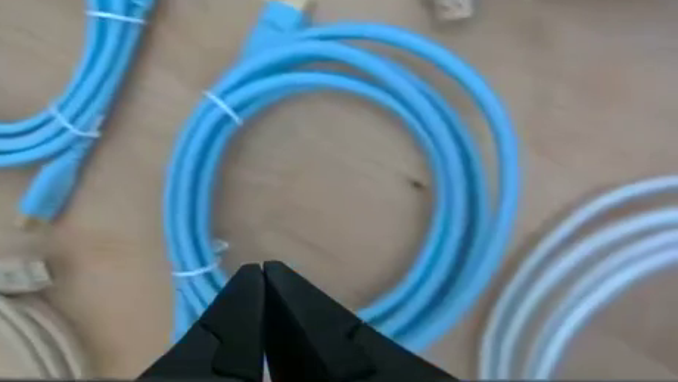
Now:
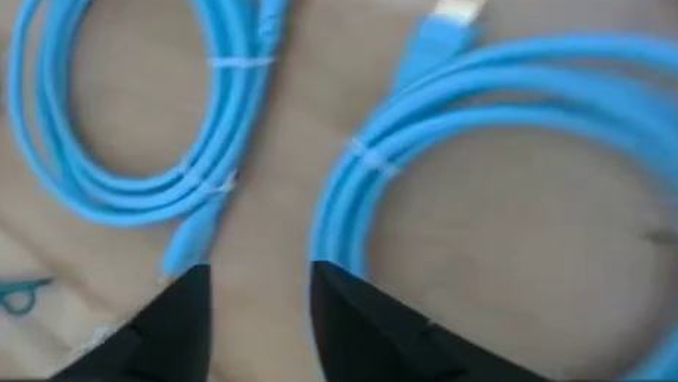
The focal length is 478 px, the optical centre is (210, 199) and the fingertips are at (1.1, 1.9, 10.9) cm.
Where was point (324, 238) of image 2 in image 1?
[178, 175]
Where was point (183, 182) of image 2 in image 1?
[49, 126]
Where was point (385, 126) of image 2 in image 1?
[236, 80]
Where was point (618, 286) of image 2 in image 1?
[392, 223]
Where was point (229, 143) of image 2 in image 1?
[99, 91]
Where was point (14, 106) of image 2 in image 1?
out of view
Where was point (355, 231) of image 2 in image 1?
[204, 170]
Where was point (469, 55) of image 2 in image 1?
[302, 31]
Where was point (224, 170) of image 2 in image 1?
[91, 117]
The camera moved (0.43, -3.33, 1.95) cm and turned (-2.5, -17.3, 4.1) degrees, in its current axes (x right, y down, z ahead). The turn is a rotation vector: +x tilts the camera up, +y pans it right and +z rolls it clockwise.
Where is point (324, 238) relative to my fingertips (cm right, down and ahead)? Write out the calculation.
Match in image 1: (178, 175)
Lens distortion: small
With the camera's turn undone = (178, 175) rotated by (2.5, 17.3, -4.1) degrees = (322, 150)
Shift in y = 150 - 238 = -88 px
Pixels from centre = 150 - 199 = -49 px
Depth = (focal length * move down - pixels from centre * move ahead) / shift = (478 * (-3.33) - (-49) * 1.95) / (-88) = (-1591.74 - (-95.55)) / (-88) = -1496.19 / (-88) = 17.0 cm
Right of the camera = (x - centre x) * depth / focal length = (324 - 210) * 17.0 / 478 = 4.1 cm
Down from the camera = (y - centre y) * depth / focal length = (238 - 199) * 17.0 / 478 = 1.4 cm
Offset = (right, down, depth) - fingertips = (4.1, 1.4, 17.0) - (1.1, 1.9, 10.9) = (3.0, -0.5, 6.1) cm
If I closed now, would that point be between the fingertips? no
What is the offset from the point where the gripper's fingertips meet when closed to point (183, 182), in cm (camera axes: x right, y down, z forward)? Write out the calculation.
Match in image 1: (49, 126)
Lens distortion: small
With the camera's turn undone = (49, 126) rotated by (2.5, 17.3, -4.1) degrees = (193, 115)
Shift in y = 115 - 182 = -67 px
Pixels from centre = 115 - 199 = -84 px
Depth = (focal length * move down - pixels from centre * move ahead) / shift = (478 * (-3.33) - (-84) * 1.95) / (-67) = (-1591.74 - (-163.8)) / (-67) = -1427.94 / (-67) = 21.3 cm
Right of the camera = (x - centre x) * depth / focal length = (183 - 210) * 21.3 / 478 = -1.2 cm
Down from the camera = (y - centre y) * depth / focal length = (182 - 199) * 21.3 / 478 = -0.8 cm
Offset = (right, down, depth) - fingertips = (-1.2, -0.8, 21.3) - (1.1, 1.9, 10.9) = (-2.3, -2.7, 10.4) cm
If I closed now, would that point be between the fingertips? no
